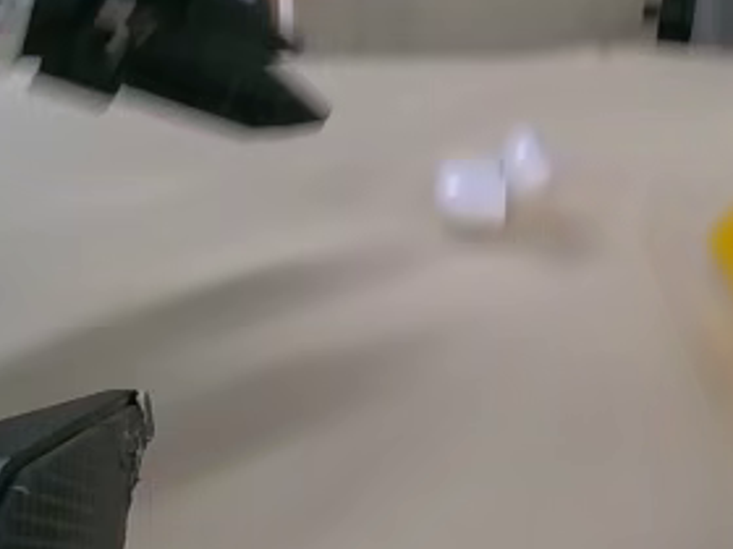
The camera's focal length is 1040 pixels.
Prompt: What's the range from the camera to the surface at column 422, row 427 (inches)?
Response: Approximately 13.4 in.

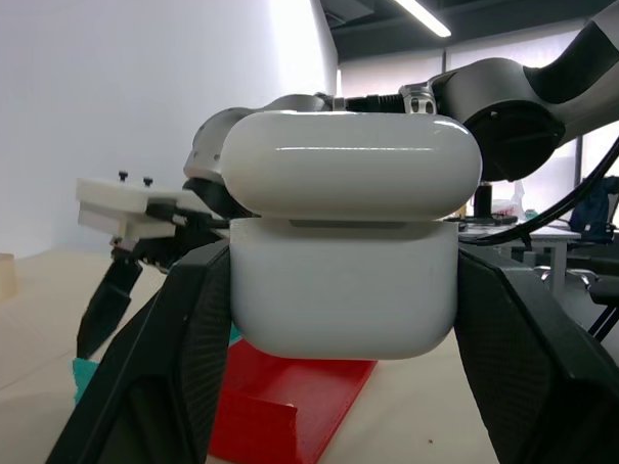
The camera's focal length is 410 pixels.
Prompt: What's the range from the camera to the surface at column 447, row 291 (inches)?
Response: Approximately 3.3 in.

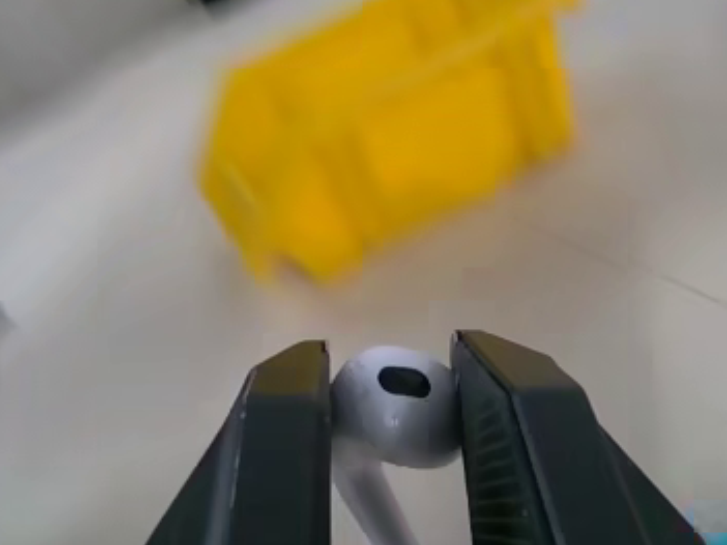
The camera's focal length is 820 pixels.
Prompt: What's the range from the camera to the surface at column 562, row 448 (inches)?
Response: Approximately 2.7 in.

